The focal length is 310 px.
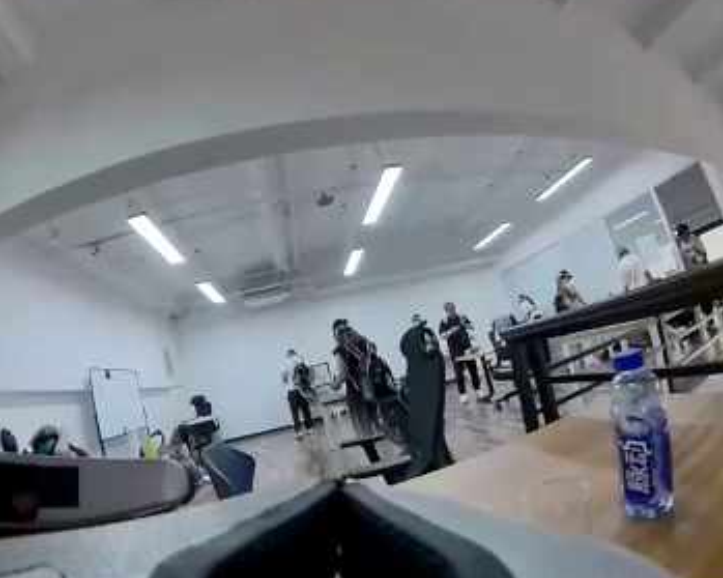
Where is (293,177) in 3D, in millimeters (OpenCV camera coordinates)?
(-875, -1484, 3998)

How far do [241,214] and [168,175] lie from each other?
2794 mm

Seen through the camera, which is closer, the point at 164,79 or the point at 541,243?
the point at 164,79

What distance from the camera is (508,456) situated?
2.029 ft

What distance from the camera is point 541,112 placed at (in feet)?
5.914

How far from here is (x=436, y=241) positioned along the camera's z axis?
590.4cm

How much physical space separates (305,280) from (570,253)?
4.741 metres

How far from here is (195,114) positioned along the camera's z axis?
4.423 feet

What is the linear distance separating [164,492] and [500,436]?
11.449 ft

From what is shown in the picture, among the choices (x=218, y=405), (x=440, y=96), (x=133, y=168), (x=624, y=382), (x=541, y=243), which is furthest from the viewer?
(x=541, y=243)

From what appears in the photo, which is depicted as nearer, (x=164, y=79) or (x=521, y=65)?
(x=164, y=79)

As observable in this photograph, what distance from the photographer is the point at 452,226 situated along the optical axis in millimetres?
5875

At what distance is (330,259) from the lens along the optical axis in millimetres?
5742

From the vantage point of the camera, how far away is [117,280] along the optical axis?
4.007 metres

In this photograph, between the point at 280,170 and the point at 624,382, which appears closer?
the point at 624,382

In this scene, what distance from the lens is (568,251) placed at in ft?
16.811

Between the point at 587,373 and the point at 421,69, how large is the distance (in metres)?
1.786

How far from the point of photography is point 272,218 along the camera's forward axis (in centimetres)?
447.4

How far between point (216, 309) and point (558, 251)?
245.14 inches

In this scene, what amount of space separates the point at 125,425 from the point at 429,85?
491.5cm

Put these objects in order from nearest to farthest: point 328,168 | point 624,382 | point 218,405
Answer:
point 624,382 < point 328,168 < point 218,405

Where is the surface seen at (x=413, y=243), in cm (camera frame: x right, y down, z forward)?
(96.7, -85.6, 587.1)

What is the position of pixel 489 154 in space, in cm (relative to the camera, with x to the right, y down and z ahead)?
(192.8, -203.6, 448.2)
